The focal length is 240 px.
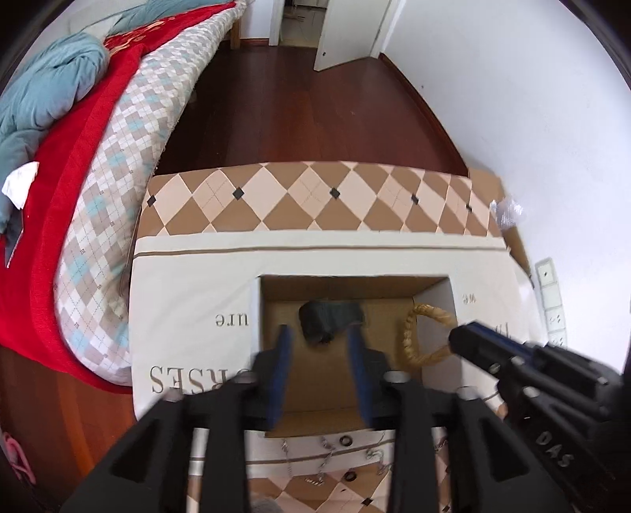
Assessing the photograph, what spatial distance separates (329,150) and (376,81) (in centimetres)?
94.2

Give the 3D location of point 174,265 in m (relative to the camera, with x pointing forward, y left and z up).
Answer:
(0.234, 0.157, 0.002)

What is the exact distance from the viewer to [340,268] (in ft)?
0.88

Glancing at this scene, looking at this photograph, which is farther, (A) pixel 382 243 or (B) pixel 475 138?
(B) pixel 475 138

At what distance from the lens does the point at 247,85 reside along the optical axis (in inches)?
41.11

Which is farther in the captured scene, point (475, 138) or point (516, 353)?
point (475, 138)

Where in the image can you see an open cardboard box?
(255, 312)

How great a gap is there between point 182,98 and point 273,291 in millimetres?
511

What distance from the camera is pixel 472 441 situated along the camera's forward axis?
44 mm

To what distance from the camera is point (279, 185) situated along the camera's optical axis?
11.40 inches

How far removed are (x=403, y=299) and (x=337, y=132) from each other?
983 millimetres

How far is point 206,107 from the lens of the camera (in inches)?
36.77

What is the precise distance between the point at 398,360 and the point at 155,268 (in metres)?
0.29

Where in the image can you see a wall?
(532, 118)

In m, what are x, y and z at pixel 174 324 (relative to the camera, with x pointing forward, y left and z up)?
(0.214, 0.147, -0.059)

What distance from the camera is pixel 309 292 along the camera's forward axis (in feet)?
0.73

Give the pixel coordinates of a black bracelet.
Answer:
[329,318]

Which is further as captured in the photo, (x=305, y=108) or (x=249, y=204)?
(x=305, y=108)

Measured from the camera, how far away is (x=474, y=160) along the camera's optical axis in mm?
919

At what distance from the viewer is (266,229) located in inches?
10.50
